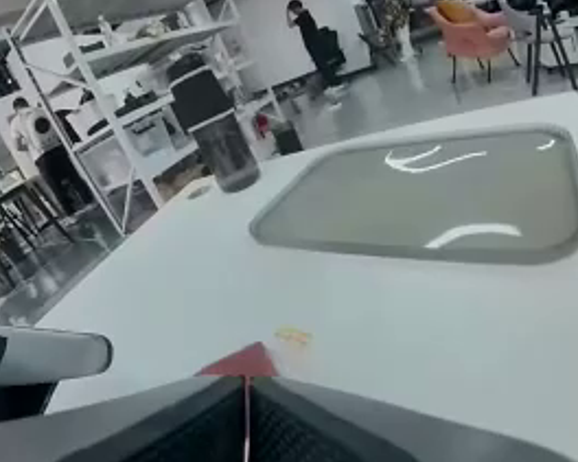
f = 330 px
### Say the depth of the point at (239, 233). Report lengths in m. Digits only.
0.456

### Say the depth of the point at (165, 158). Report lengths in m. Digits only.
2.075

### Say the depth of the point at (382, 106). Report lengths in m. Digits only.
3.662

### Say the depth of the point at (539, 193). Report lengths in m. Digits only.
0.277

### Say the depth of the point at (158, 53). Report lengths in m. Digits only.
2.498

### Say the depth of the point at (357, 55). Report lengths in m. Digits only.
5.584

